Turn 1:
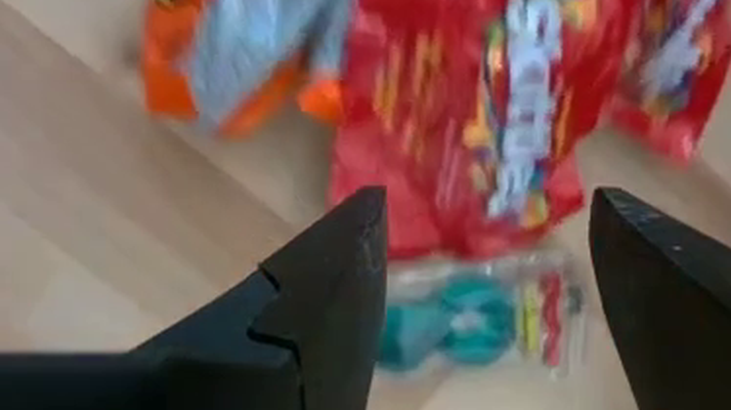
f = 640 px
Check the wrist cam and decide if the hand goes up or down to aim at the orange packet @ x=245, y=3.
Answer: up
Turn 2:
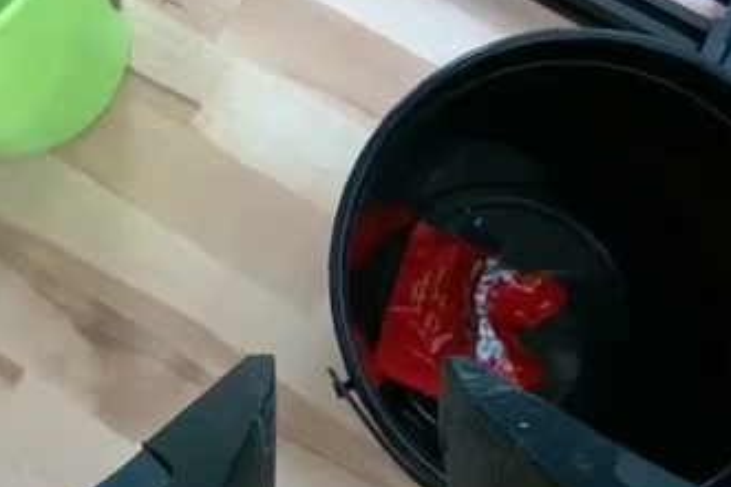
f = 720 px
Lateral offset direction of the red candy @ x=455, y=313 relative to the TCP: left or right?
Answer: right
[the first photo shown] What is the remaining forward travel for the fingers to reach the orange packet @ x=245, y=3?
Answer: 5.5 cm
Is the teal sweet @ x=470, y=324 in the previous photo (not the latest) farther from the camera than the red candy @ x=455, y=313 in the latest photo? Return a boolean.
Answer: false
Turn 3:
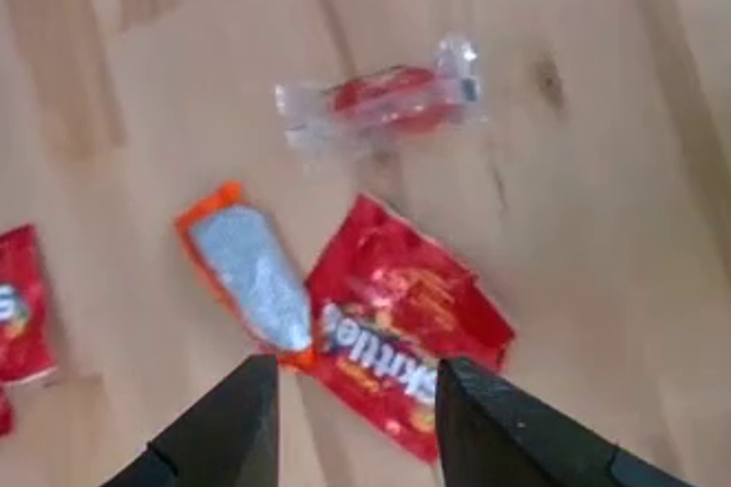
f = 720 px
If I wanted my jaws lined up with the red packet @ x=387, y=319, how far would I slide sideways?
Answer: right by 2.0 cm
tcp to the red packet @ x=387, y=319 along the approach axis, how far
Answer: 15.8 cm
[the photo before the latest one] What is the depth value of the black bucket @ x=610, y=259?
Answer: 31.1 cm
